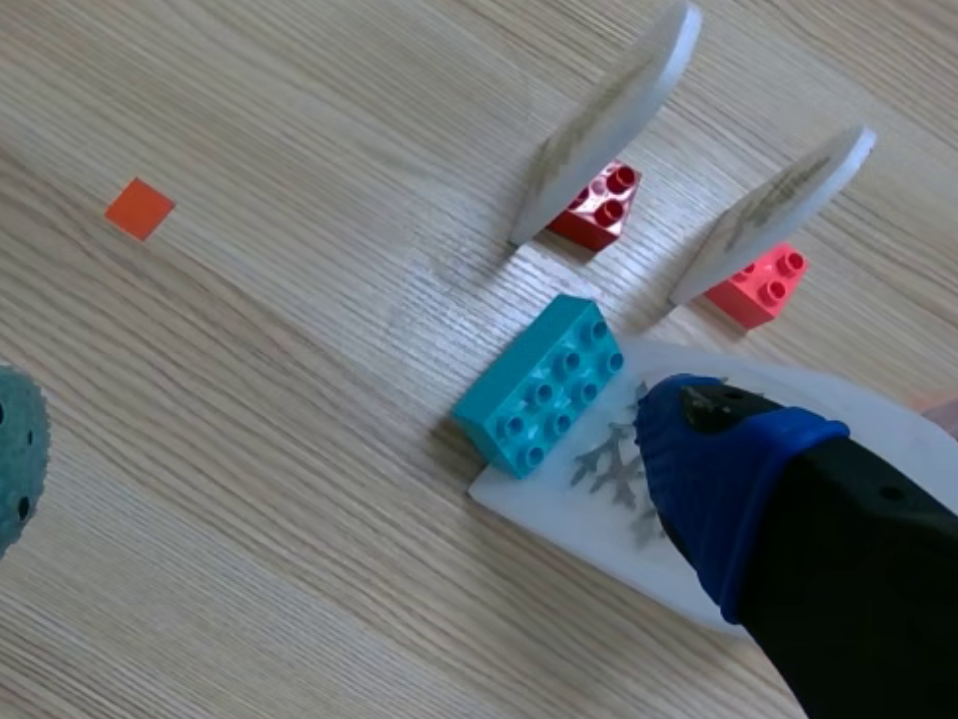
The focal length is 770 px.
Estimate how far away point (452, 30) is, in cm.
33.8
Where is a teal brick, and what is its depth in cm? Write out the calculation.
Position in the image: (531, 395)
Opposite edges: (481, 452), (603, 318)
Span in the image = √((603 − 481)² + (452 − 318)²) = 181 px
Real span ≈ 6.7 cm
Depth = focal length × real span / span in the image = 770 × 6.7 / 181 = 28.5 cm
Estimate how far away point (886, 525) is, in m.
0.071
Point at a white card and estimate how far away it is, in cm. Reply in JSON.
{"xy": [644, 79], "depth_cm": 23.1}
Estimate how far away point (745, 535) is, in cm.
9.2
